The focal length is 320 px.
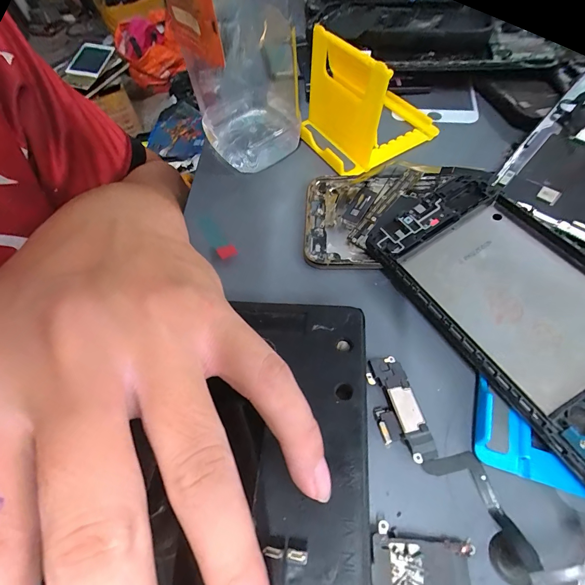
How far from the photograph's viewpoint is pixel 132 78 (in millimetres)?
1613

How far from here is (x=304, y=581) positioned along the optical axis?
103 millimetres

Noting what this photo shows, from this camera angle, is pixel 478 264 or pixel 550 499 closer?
pixel 550 499

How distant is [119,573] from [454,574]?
0.11 metres

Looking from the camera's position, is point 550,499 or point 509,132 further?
point 509,132

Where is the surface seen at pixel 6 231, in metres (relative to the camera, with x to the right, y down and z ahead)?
(-0.193, -0.041, 0.216)

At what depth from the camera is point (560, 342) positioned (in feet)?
0.45

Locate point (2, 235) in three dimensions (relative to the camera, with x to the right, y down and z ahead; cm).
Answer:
(-19.4, -3.8, 21.4)

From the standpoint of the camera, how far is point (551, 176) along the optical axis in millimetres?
173

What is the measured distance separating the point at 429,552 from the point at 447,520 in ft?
0.04

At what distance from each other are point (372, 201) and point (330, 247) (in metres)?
0.04

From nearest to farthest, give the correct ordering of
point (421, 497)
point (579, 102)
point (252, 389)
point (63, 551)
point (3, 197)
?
point (63, 551)
point (252, 389)
point (421, 497)
point (579, 102)
point (3, 197)

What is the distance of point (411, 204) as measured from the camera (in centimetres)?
18.0

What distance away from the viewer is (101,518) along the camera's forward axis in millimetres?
73

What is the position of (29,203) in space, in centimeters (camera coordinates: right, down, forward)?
(-18.5, -6.2, 22.6)

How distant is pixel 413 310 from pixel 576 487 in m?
0.09

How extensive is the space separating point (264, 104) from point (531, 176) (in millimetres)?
182

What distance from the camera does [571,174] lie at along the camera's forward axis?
0.17m

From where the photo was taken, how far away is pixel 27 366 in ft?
0.28

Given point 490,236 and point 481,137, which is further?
point 481,137

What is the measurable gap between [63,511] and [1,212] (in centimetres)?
22.3

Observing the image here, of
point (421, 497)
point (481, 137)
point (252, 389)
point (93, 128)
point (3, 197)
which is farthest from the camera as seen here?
point (93, 128)

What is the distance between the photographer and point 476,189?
17.2 centimetres
